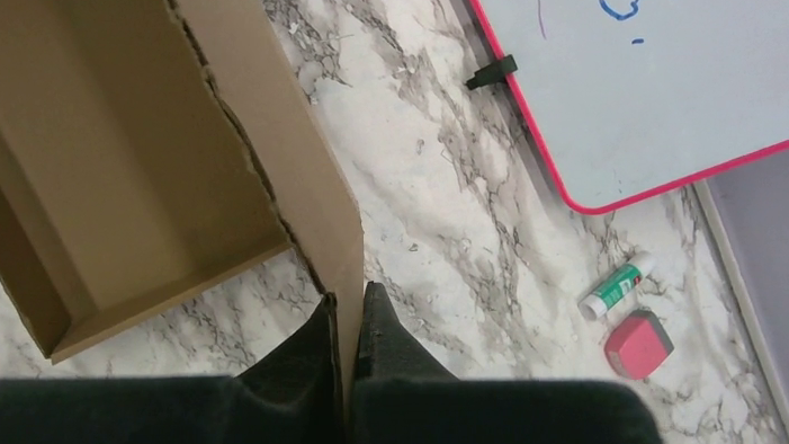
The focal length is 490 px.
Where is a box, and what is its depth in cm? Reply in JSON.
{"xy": [104, 103], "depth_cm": 31.0}
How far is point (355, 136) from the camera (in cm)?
36.5
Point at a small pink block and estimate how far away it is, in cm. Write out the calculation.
Location: (640, 347)
Opposite edges: (614, 369), (659, 324)
Span in pixels = sqrt((659 - 614)^2 + (369 - 324)^2) = 64 px
True span ≈ 5.6 cm
Depth = focal length * true span / span in pixels = 490 * 5.6 / 64 = 42.9 cm
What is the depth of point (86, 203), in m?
0.305
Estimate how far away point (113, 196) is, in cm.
31.0
